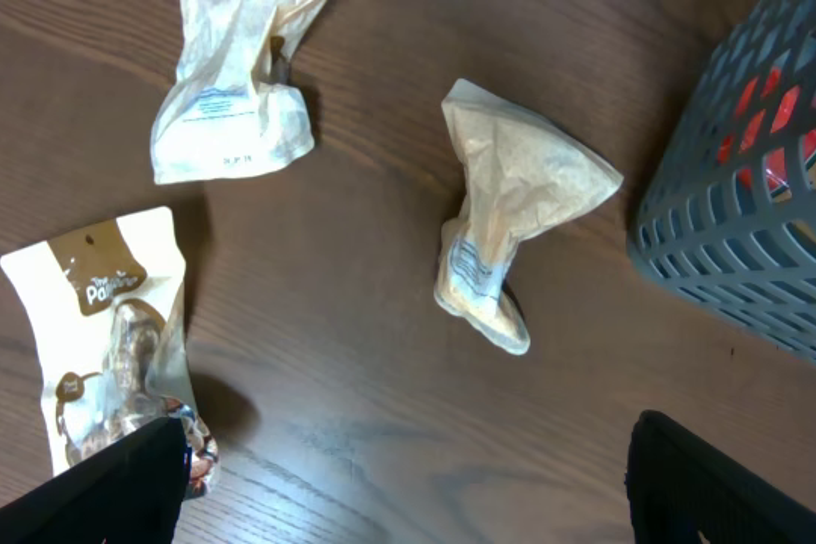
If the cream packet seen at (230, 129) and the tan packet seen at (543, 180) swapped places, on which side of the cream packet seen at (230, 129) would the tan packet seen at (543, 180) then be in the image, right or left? Left.
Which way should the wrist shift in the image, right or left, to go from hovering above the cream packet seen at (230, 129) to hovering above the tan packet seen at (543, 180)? Right.
